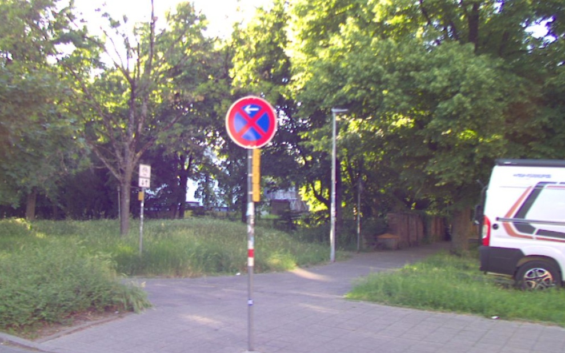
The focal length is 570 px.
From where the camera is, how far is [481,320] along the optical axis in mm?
8939

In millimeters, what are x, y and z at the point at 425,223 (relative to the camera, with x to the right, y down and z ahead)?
(8907, 2976, 38112)

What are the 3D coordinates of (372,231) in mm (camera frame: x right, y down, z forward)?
(4060, 2492, 27446)

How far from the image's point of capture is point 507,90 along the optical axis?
1826 cm

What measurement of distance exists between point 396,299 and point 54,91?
738 centimetres

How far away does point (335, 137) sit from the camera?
2191cm

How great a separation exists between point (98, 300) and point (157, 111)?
26.8m

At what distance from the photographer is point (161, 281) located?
1313cm

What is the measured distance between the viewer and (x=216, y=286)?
40.7ft

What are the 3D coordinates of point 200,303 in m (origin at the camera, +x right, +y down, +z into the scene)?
(-1.44, 2.17, 9.78)

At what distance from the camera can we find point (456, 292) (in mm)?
10576

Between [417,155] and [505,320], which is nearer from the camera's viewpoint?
[505,320]

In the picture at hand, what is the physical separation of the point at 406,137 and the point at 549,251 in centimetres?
853

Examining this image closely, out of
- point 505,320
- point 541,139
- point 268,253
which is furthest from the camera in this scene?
point 541,139

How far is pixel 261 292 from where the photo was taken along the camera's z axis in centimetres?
1149

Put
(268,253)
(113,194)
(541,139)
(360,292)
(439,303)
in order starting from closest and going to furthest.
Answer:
(439,303) → (360,292) → (268,253) → (541,139) → (113,194)

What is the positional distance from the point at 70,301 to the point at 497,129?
46.8 feet

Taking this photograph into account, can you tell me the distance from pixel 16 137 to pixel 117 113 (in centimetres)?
1982

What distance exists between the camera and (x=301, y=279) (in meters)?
13.9

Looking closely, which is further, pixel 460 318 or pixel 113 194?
pixel 113 194

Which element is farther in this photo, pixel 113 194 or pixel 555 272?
pixel 113 194

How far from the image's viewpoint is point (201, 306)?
30.9 ft

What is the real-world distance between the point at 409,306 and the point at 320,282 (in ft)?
12.1
